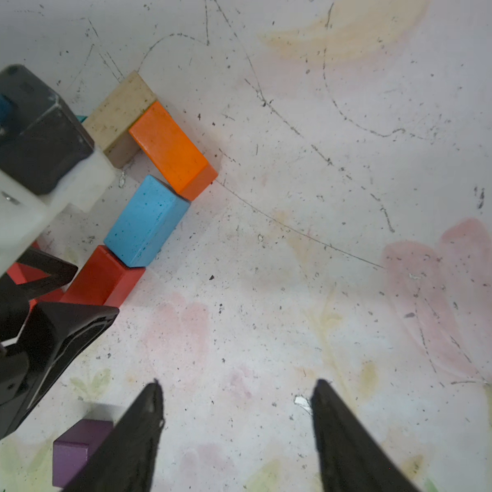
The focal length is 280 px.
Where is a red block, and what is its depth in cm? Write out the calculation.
Position in the image: (104, 282)
Opposite edges: (80, 270), (124, 299)
Span in the image = √((124 - 80)² + (299 - 270)²) = 53 px
Real span ≈ 3.7 cm
Depth = focal length · real span / span in the image = 280 · 3.7 / 53 = 19.5 cm
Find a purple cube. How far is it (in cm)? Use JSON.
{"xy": [85, 436], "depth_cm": 20.2}
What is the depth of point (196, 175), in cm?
18.9
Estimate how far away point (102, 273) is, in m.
0.198
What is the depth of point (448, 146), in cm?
18.9
